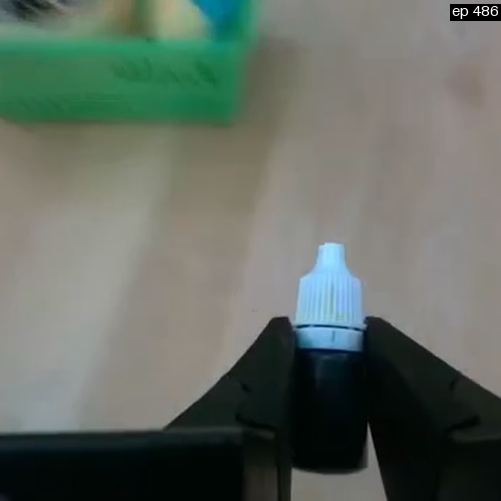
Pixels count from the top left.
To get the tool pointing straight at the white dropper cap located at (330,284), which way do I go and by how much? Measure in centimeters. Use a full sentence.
The end effector points straight at the white dropper cap located at (330,284) after shifting 0.0 centimeters right and 1.6 centimeters up.
